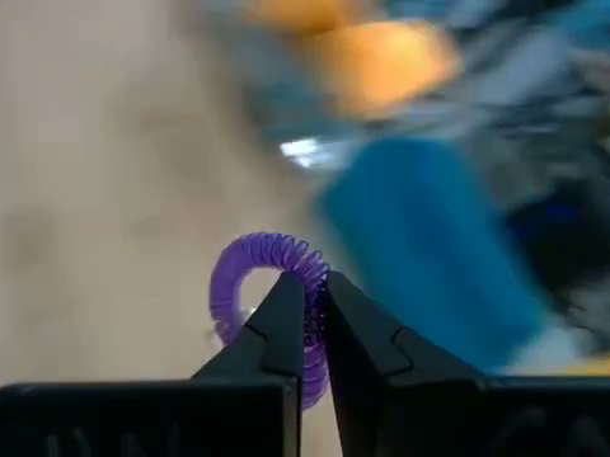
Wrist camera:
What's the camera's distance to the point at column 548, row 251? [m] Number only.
2.48
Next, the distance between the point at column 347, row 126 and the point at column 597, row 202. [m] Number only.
2.75
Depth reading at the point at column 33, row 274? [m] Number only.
0.19
